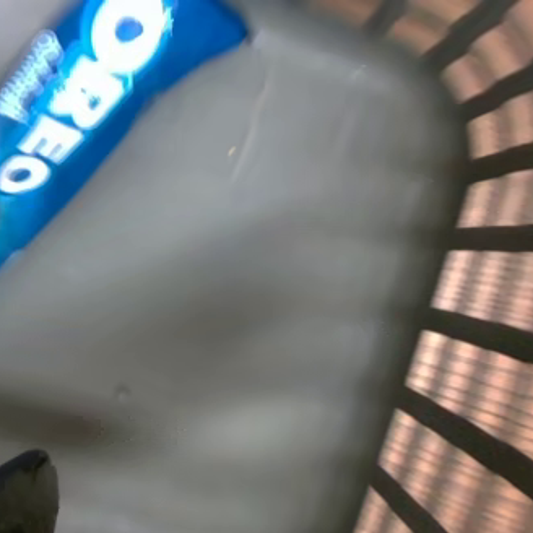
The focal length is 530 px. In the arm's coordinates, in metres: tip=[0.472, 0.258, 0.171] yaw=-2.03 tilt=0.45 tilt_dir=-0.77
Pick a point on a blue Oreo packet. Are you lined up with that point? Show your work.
Blue Oreo packet: at (125, 46)
Going straight down, the gripper lands at: (242, 359)
Gap right in the picture ≈ -0.045 m
Gap up in the picture ≈ 0.115 m
Picture right, in the arm's axes = (cos(yaw), sin(yaw)) = (cos(-2.03), sin(-2.03)) = (-0.443, -0.896)
Picture up, in the arm's axes = (-sin(yaw), cos(yaw)) = (0.896, -0.443)
Move = gap right × picture right + gap up × picture up = -0.045 × (-0.443, -0.896) + 0.115 × (0.896, -0.443) = (0.123, -0.011) m
Target = tip + move = (0.472, 0.258) + (0.123, -0.011) = (0.595, 0.247) m
Length of the move = √(0.123² + (-0.011)²) = 0.123 m
Lined up (within 0.02 m)? 0.123 ≥ 0.02, so no
